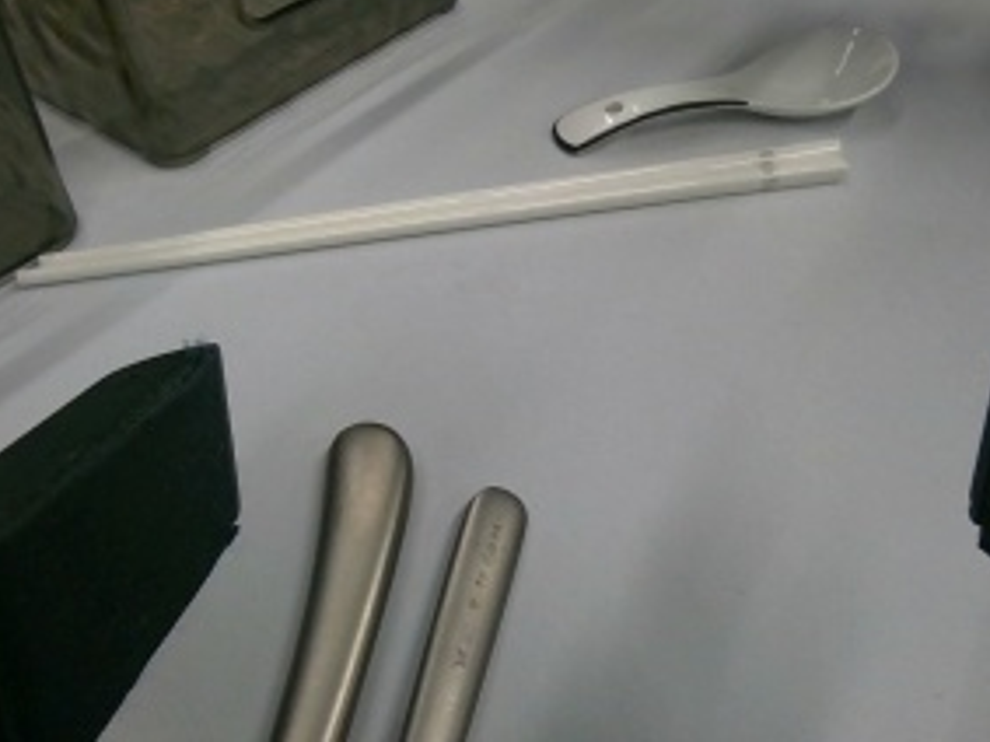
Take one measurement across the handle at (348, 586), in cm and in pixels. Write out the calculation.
True span ≈ 1.5 cm
Edges: (312, 579), (387, 594)
Span in pixels = √((387 - 312)² + (594 - 579)²) = 76 px
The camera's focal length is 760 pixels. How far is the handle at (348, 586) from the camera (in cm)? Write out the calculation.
Depth = focal length · true span / span in pixels = 760 · 1.5 / 76 = 15.0 cm
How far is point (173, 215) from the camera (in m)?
0.21
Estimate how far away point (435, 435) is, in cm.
17.4
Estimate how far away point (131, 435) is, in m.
0.07
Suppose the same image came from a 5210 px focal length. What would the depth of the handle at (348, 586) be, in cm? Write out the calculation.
Depth = focal length · true span / span in pixels = 5210 · 1.5 / 76 = 102.8 cm
